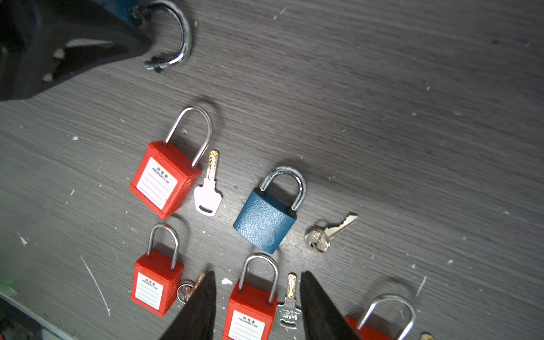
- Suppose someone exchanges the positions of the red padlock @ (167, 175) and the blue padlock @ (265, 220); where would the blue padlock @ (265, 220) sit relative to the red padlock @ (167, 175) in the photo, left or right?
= left
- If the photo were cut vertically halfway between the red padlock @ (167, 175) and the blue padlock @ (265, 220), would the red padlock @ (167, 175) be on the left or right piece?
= left
